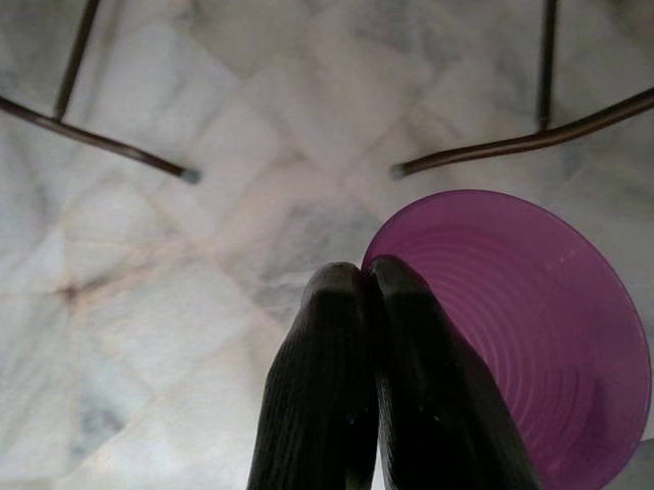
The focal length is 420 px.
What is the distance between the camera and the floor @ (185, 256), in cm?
75.4 centimetres
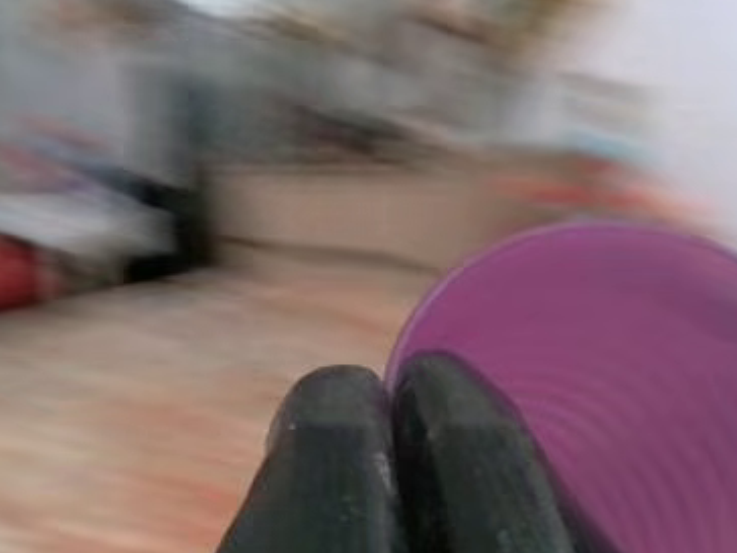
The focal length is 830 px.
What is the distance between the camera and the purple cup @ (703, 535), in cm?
12.9 centimetres
